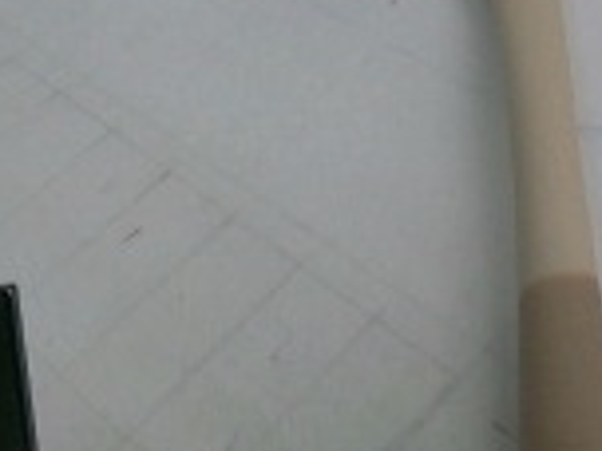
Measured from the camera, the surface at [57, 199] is 7 in away.
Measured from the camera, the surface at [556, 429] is 5 in away.
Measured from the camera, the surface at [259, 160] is 8 in away.
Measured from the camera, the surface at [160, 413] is 6 in away.
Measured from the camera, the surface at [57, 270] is 7 in away.
